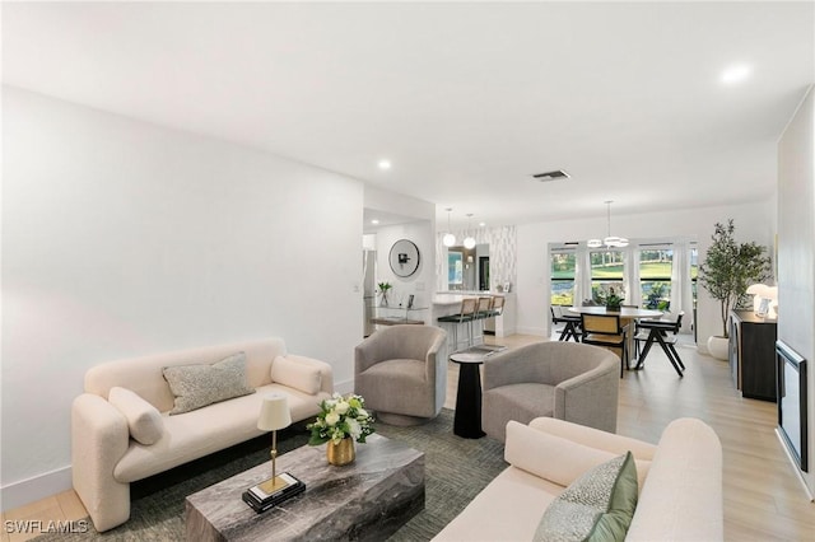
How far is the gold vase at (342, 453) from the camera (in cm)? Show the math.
Endpoints: (326, 451), (355, 451)
Physical size ≈ 15.4 cm
Size in pixels = 355 - 326 = 29 px
Focal length ≈ 390 px
Depth = focal length * physical size / size in pixels = 390 * 15.4 / 29 = 207.1 cm
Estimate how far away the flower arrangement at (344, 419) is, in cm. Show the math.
Endpoints: (306, 427), (373, 427)
Physical size ≈ 34.3 cm
Size in pixels = 373 - 306 = 67 px
Depth = focal length * physical size / size in pixels = 390 * 34.3 / 67 = 199.7 cm
